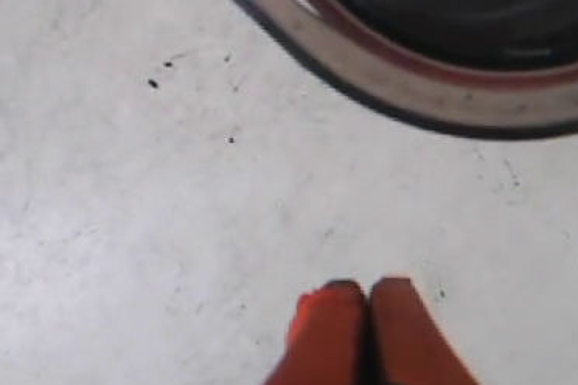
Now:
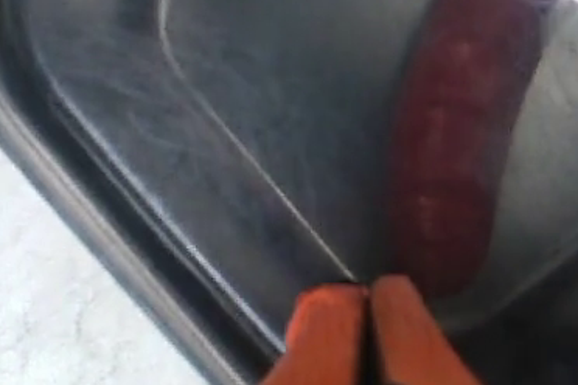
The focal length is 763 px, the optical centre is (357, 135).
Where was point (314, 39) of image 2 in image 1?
out of view
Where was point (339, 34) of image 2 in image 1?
out of view
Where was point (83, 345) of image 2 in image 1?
out of view
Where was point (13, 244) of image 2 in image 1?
out of view
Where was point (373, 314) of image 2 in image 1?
on the gripper
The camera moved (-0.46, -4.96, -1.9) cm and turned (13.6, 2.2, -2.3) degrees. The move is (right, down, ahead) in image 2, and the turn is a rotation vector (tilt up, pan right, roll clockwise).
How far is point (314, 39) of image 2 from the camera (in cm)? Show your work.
In image 1: out of view, so can't triangulate
Estimated depth: about 18.1 cm
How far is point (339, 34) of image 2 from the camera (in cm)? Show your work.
In image 1: out of view, so can't triangulate
Estimated depth: about 18.1 cm
